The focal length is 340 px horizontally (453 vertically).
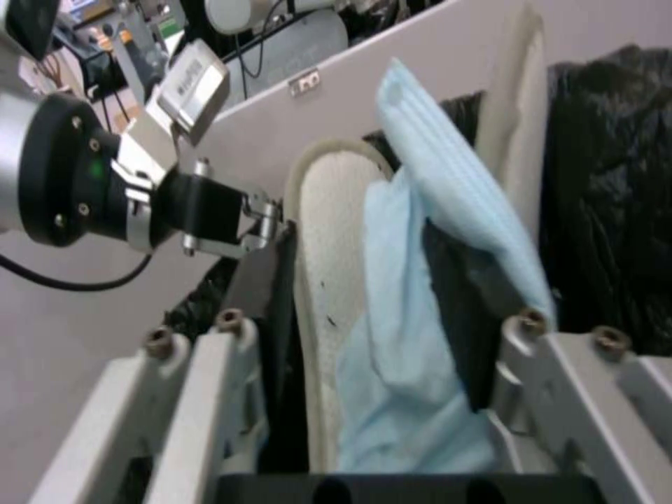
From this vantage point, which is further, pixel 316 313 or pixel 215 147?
pixel 215 147

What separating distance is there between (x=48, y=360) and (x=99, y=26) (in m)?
2.276

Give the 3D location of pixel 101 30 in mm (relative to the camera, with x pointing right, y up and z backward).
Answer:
(-1460, 1041, -2121)

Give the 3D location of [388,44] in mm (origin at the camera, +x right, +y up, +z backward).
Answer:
(75, 221, -481)

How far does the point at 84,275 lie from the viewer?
474 mm

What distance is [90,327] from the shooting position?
505 millimetres

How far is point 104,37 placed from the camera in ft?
7.273

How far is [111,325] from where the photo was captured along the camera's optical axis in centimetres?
51.1

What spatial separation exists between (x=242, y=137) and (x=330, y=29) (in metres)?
0.568

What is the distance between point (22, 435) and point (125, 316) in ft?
0.715

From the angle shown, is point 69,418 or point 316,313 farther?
point 69,418

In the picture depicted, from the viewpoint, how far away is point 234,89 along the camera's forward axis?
87.2cm

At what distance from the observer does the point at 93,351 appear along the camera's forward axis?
518 mm

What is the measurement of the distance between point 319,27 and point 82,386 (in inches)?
31.67

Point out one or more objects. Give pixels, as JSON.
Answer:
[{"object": "wad", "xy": [412, 309]}]

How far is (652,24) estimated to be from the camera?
567 mm

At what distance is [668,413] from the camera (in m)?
0.062
